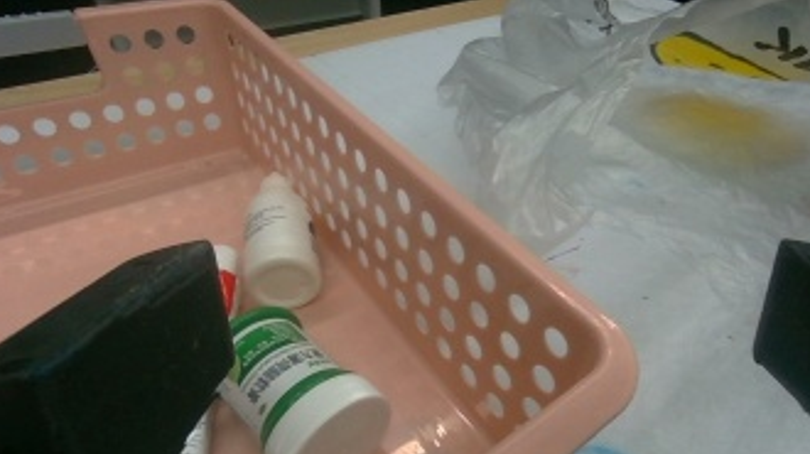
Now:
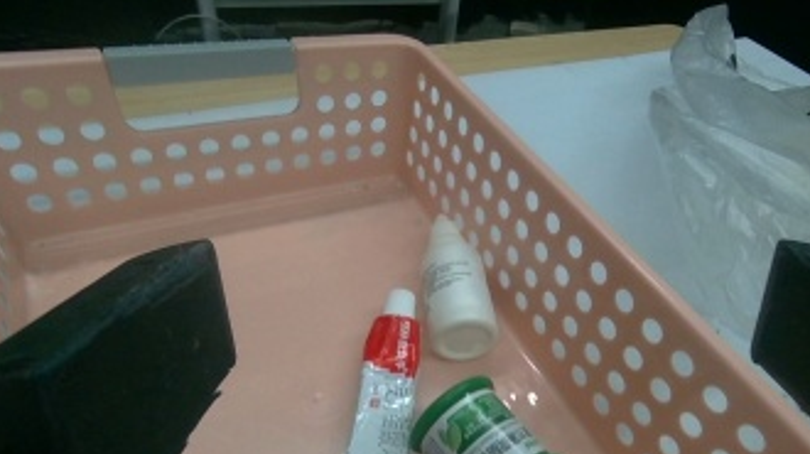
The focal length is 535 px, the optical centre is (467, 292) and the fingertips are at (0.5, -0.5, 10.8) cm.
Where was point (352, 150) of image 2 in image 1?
[182, 125]
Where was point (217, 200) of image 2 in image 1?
[37, 191]
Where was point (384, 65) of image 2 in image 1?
[189, 28]
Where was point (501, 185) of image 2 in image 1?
[317, 135]
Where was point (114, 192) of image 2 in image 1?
out of view
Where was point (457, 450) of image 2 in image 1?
[237, 380]
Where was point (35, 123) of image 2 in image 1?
out of view
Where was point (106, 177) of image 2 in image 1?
out of view
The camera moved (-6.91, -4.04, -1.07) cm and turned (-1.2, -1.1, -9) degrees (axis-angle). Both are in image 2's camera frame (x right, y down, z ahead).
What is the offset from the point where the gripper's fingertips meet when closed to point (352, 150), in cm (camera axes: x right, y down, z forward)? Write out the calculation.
Same point in image 1: (182, 125)
Lens distortion: small
Corrected for the turn = (182, 125) rotated by (1.2, 1.1, 9) degrees = (223, 73)
Disparity in x = 223 - 352 = -129 px
Pixels from centre = 223 - 467 = -244 px
Depth = (focal length · move right - pixels from centre · move ahead) / disparity = (535 · (-6.91) - (-244) · (-1.07)) / (-129) = (-3696.85 - 261.08) / (-129) = -3957.93 / (-129) = 30.7 cm
Right of the camera = (x - centre x) · depth / focal length = (352 - 467) · 30.7 / 535 = -6.6 cm
Down from the camera = (y - centre y) · depth / focal length = (150 - 292) · 30.7 / 535 = -8.1 cm
Offset = (right, down, depth) - fingertips = (-6.6, -8.1, 30.7) - (0.5, -0.5, 10.8) = (-7.1, -7.6, 19.9) cm
Between the fingers? no
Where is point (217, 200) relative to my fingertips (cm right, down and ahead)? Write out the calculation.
Same point in image 1: (37, 191)
Lens distortion: small
Corrected for the turn = (37, 191) rotated by (1.2, 1.1, 9) degrees = (73, 116)
Disparity in x = 73 - 217 = -144 px
Pixels from centre = 73 - 467 = -394 px
Depth = (focal length · move right - pixels from centre · move ahead) / disparity = (535 · (-6.91) - (-394) · (-1.07)) / (-144) = (-3696.85 - 421.58) / (-144) = -4118.43 / (-144) = 28.6 cm
Right of the camera ≈ -13.5 cm
Down from the camera ≈ -5.0 cm
Offset = (right, down, depth) - fingertips = (-13.5, -5.0, 28.6) - (0.5, -0.5, 10.8) = (-14.0, -4.5, 17.8) cm
Between the fingers? no
